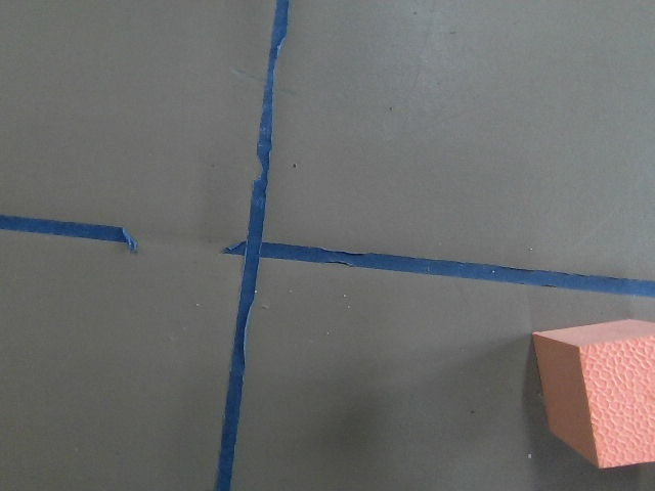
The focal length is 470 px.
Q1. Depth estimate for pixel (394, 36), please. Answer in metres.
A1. 0.313 m

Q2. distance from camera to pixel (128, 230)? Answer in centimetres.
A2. 31.7 cm

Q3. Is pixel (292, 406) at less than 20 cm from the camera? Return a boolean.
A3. false

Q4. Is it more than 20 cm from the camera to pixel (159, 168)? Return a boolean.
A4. true

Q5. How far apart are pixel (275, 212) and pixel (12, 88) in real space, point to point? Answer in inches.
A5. 8.1 in

